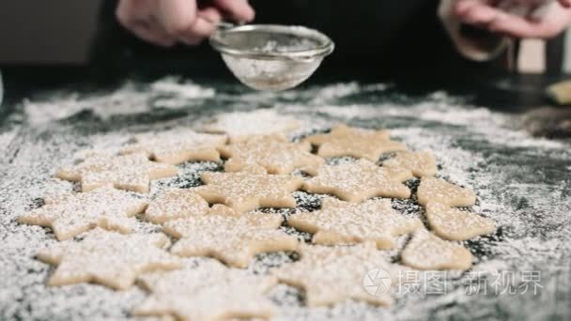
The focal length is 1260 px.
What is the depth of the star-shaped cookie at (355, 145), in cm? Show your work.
Edges: (304, 139), (406, 148)
Real size: about 6.4 cm
Size in pixels = sqrt((406 - 304)^2 + (148 - 139)^2) = 102 px
Distance = focal length * real size / size in pixels = 1260 * 6.4 / 102 = 79.1 cm
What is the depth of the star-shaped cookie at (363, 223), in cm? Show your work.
Edges: (288, 222), (423, 224)
Real size: about 7.2 cm
Size in pixels = sqrt((423 - 288)^2 + (224 - 222)^2) = 135 px
Distance = focal length * real size / size in pixels = 1260 * 7.2 / 135 = 67.2 cm
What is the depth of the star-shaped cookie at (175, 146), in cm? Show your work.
Edges: (127, 146), (222, 146)
Real size: about 5.9 cm
Size in pixels = 222 - 127 = 95 px
Distance = focal length * real size / size in pixels = 1260 * 5.9 / 95 = 78.3 cm
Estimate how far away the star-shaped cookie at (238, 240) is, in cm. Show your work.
Edges: (162, 225), (297, 246)
Real size: about 7.1 cm
Size in pixels = sqrt((297 - 162)^2 + (246 - 225)^2) = 137 px
Distance = focal length * real size / size in pixels = 1260 * 7.1 / 137 = 65.3 cm
